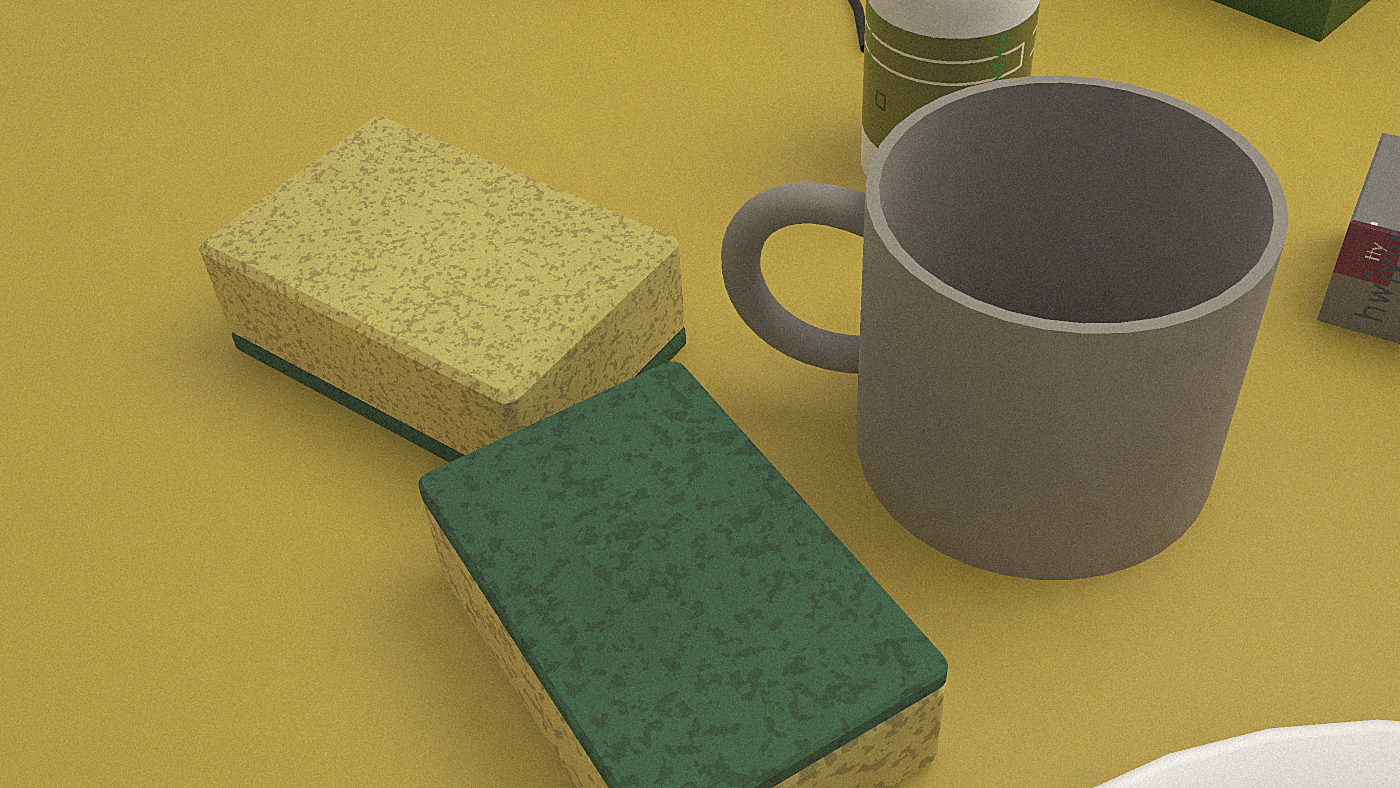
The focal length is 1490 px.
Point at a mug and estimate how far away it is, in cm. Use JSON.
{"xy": [1048, 239], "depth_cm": 39.2}
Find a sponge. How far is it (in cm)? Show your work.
Location: (444, 289)
Edges: (388, 428), (496, 164)
Size in pixels = √((496 − 388)² + (428 − 164)²) = 285 px
Physical size ≈ 7.9 cm
Depth = focal length × physical size / size in pixels = 1490 × 7.9 / 285 = 41.3 cm
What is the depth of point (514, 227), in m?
0.40
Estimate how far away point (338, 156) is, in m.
0.42
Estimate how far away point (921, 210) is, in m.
0.37
